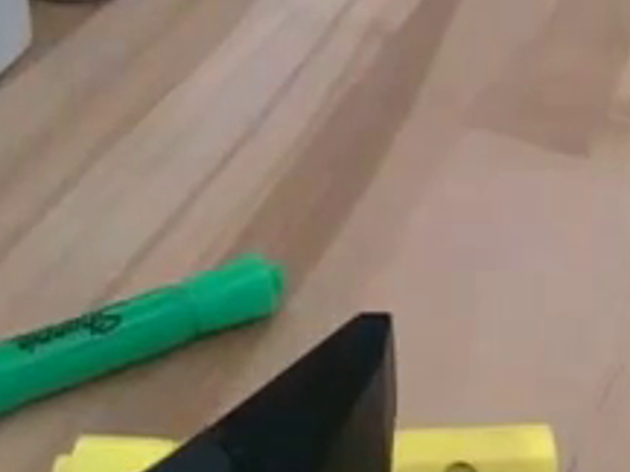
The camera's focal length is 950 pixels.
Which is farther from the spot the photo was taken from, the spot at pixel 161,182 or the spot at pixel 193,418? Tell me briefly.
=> The spot at pixel 161,182, it's more distant.
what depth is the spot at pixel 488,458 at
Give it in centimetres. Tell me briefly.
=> 23.4 centimetres, roughly.
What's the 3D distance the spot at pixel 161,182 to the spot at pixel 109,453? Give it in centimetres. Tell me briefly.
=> Somewhere around 11.1 centimetres.
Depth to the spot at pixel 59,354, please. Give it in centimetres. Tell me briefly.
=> Roughly 26.3 centimetres.
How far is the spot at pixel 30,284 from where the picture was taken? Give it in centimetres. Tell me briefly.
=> 29.9 centimetres, roughly.
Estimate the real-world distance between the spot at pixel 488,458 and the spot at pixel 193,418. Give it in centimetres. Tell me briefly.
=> About 8.1 centimetres, straight-line.
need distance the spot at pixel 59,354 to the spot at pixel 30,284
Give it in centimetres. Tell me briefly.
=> It comes to 4.3 centimetres.
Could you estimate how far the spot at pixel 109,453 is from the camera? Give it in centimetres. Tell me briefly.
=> It's roughly 24.2 centimetres from the lens.
